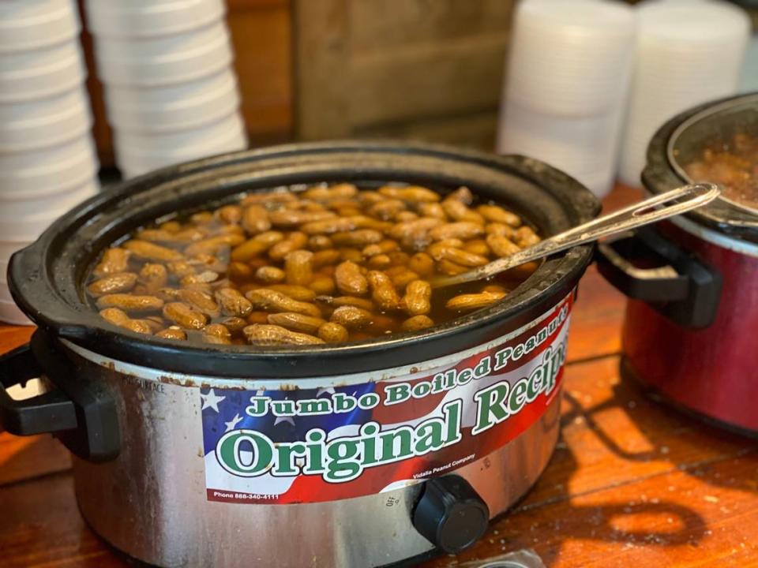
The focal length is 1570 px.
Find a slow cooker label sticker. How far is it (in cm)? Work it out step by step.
Location: (380, 425)
Edge pixels: (206, 469), (560, 375)
Size in the image = sqrt((560 - 206)**2 + (469 - 375)**2) = 366 px
Real size ~ 21.8 cm
Distance = focal length * real size / size in the image = 1570 * 21.8 / 366 = 93.5 cm
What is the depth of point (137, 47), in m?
1.28
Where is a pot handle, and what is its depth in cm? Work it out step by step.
Location: (662, 277)
Edge pixels: (601, 244), (718, 307)
Size in the image = sqrt((718 - 601)**2 + (307 - 244)**2) = 133 px
Real size ~ 9.1 cm
Distance = focal length * real size / size in the image = 1570 * 9.1 / 133 = 107.4 cm
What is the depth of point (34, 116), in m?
1.18
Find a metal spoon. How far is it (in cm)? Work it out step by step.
Location: (596, 230)
Edge pixels: (433, 287), (717, 185)
Size in the image = sqrt((717 - 433)**2 + (287 - 185)**2) = 302 px
Real size ~ 19.6 cm
Distance = focal length * real size / size in the image = 1570 * 19.6 / 302 = 101.9 cm
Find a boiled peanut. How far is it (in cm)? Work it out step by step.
Location: (277, 336)
Edge pixels: (242, 332), (323, 341)
Size in the image = sqrt((323 - 242)**2 + (341 - 332)**2) = 81 px
Real size ~ 4.9 cm
Distance = focal length * real size / size in the image = 1570 * 4.9 / 81 = 95.0 cm
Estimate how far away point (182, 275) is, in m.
1.04
